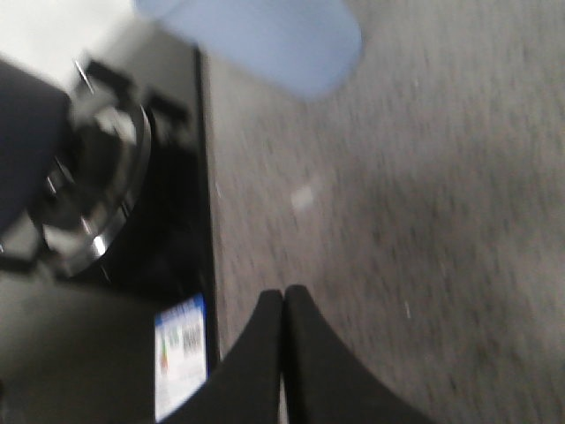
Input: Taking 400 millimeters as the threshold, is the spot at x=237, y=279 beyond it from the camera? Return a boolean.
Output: False
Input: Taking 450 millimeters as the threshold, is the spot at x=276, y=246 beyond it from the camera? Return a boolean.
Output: False
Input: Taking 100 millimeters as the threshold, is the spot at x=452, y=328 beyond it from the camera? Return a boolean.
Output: True
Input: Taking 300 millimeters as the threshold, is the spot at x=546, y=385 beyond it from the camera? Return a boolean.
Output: False
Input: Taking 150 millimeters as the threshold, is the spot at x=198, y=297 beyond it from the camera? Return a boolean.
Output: True
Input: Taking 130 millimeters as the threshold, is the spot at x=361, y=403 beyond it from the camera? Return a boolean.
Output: False
